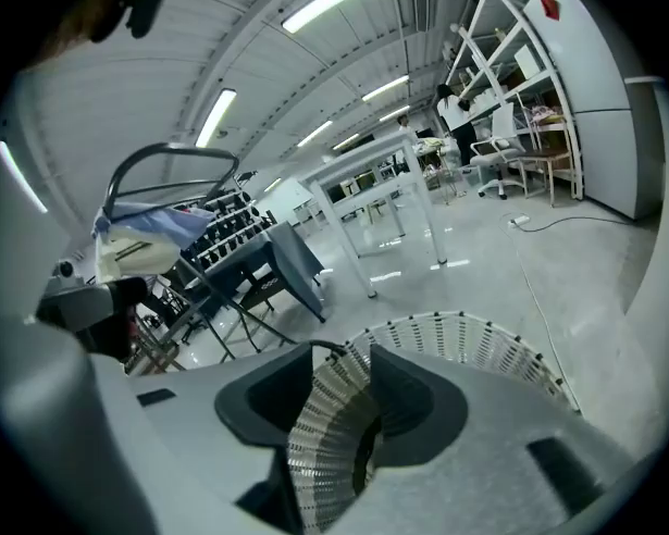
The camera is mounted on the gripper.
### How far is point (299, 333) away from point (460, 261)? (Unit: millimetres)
1129

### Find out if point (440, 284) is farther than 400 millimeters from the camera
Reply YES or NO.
YES.

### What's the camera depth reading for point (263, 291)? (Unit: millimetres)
1023

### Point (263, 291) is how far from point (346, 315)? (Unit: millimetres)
556

